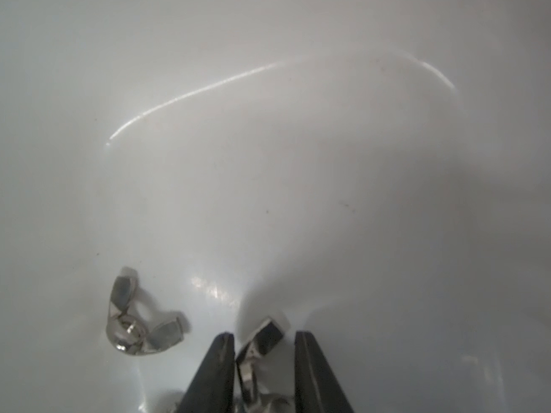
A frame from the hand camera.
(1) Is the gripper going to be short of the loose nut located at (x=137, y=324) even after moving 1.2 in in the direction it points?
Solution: nope
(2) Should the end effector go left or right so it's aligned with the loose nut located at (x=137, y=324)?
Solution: left
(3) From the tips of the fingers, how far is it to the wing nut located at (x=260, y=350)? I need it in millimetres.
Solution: 3 mm
